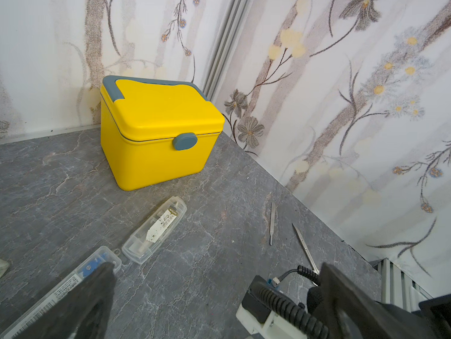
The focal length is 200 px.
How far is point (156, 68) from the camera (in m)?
0.557
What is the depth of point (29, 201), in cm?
30.8
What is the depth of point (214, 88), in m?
0.740
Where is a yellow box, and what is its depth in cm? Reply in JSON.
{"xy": [162, 124], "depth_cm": 33.0}
